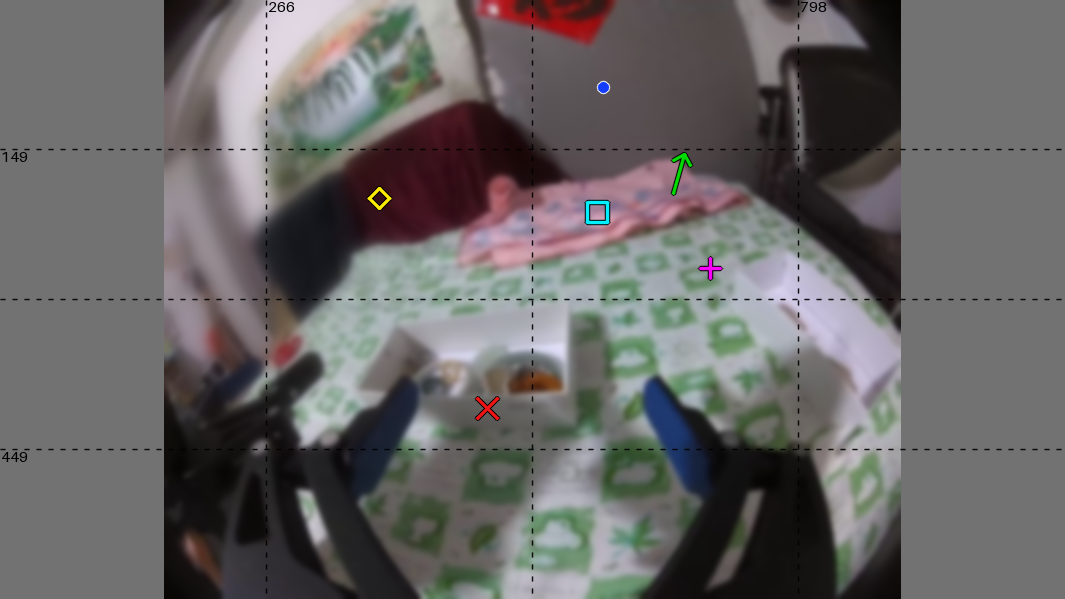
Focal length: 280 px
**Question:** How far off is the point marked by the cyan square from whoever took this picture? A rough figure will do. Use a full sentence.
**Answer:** The point marked by the cyan square sits about 17 inches away.

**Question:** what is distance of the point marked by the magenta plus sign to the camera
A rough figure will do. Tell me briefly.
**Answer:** That's 11 inches.

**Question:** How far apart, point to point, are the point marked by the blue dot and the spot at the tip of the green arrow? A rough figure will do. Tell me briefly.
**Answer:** Best guess: 11 inches.

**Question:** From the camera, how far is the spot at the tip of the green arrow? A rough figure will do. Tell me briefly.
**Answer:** Close to 24 inches.

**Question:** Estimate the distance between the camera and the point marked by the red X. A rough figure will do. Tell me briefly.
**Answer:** Roughly 7 inches.

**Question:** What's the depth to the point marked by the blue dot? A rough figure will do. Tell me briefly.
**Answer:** Roughly 22 inches from the viewpoint.

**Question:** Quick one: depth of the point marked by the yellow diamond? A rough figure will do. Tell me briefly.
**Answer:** That's 24 inches.

